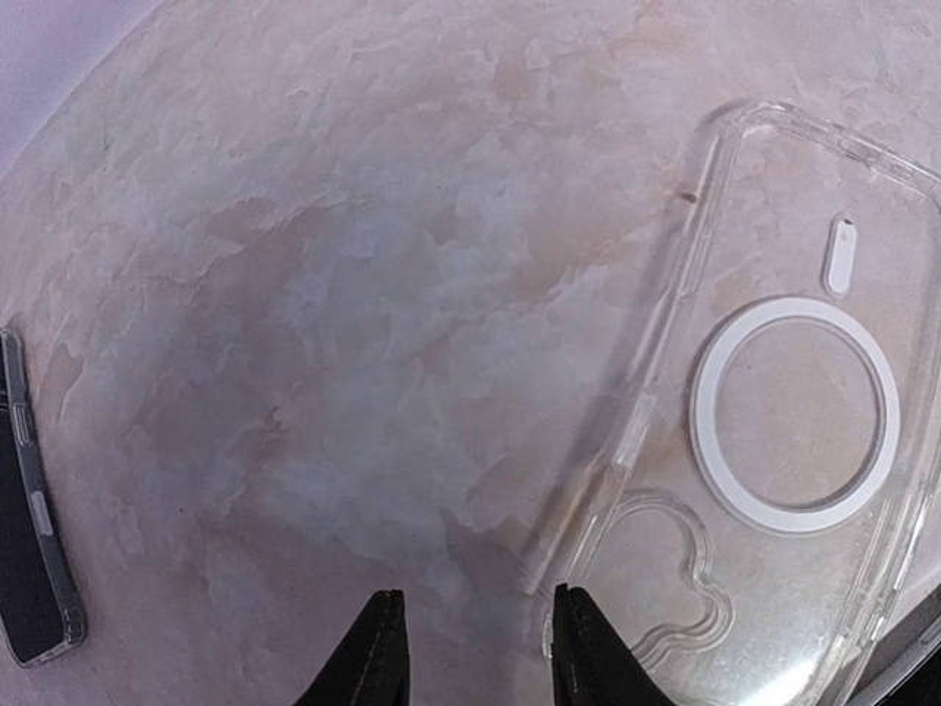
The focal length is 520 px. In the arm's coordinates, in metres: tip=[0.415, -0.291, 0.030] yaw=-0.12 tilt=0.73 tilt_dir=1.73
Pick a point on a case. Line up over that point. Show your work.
Case: at (750, 508)
Spot straight below the gripper: (499, 589)
Error right in the image ≈ 0.058 m
Error up in the image ≈ 0.016 m
Image right, in the arm's axes = (cos(yaw), sin(yaw)) = (cos(-0.12), sin(-0.12)) = (0.993, -0.120)
Image up, in the arm's axes = (-sin(yaw), cos(yaw)) = (0.120, 0.993)
Move = error right × image right + error up × image up = 0.058 × (0.993, -0.120) + 0.016 × (0.120, 0.993) = (0.060, 0.009) m
New position = tip + move = (0.415, -0.291) + (0.060, 0.009) = (0.475, -0.282) m
Distance to move = √(0.060² + 0.009²) = 0.061 m
Lined up before the move (within 0.02 m)? 0.061 ≥ 0.02, so no
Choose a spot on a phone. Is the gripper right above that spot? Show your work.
Phone: at (53, 606)
Spot straight below the gripper: (499, 589)
Error right in the image ≈ -0.171 m
Error up in the image ≈ -0.033 m
Image right, in the arm's axes = (cos(yaw), sin(yaw)) = (cos(-0.12), sin(-0.12)) = (0.993, -0.120)
Image up, in the arm's axes = (-sin(yaw), cos(yaw)) = (0.120, 0.993)
Move = error right × image right + error up × image up = -0.171 × (0.993, -0.120) + (-0.033) × (0.120, 0.993) = (-0.174, -0.012) m
New position = tip + move = (0.415, -0.291) + (-0.174, -0.012) = (0.241, -0.303) m
Distance to move = √((-0.174)² + (-0.012)²) = 0.174 m
Lined up (within 0.02 m)? 0.174 ≥ 0.02, so no
